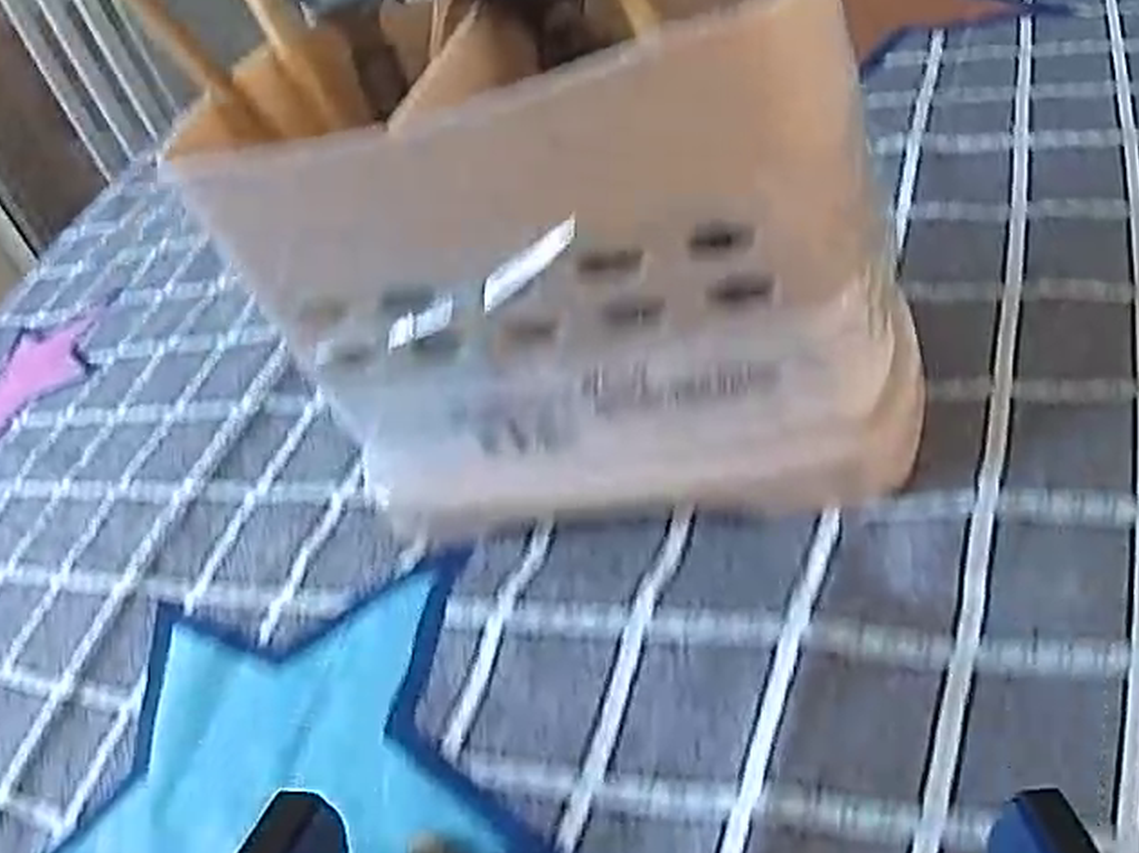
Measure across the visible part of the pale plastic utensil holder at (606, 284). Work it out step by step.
Real size ~ 12.7 cm
Opposite edges: (491, 18), (595, 514)
Size in the image = sqrt((595 - 491)**2 + (514 - 18)**2) = 507 px
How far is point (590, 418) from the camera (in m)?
0.265
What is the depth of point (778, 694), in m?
0.241
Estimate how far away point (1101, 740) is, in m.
0.211
